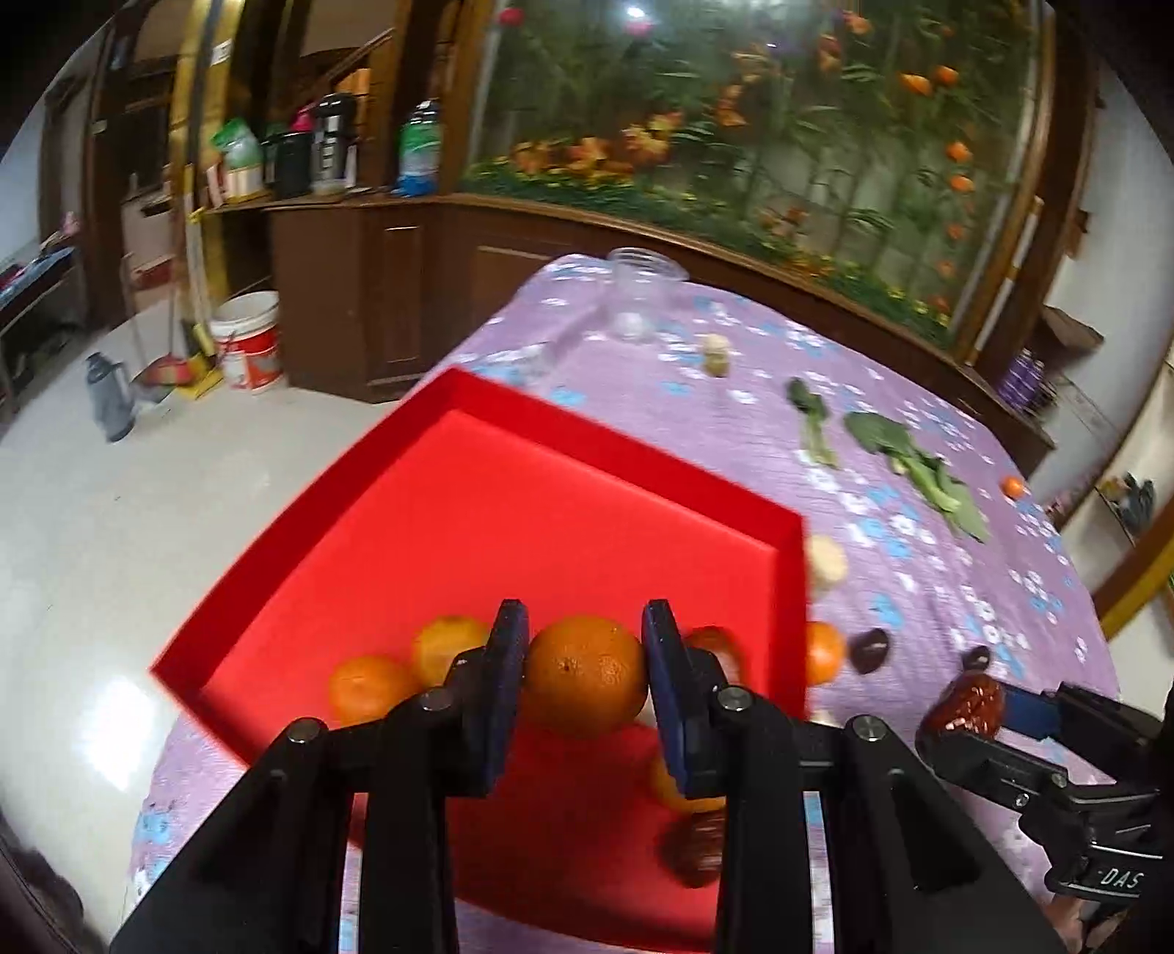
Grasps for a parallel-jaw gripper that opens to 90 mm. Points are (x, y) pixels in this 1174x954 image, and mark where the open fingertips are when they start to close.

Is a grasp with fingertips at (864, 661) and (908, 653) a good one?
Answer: No

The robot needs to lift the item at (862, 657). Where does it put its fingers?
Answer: [[846, 627], [883, 689]]

